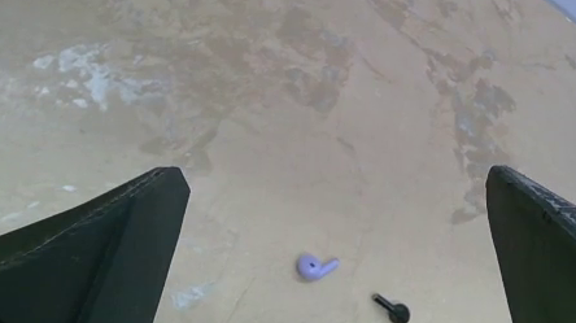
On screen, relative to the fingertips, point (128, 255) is lower.
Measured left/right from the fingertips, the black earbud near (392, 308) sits 1.3 in to the right.
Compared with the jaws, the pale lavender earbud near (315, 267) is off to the left.
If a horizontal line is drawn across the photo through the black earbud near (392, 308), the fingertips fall above it.
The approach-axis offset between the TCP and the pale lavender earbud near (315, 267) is 2.6 in.
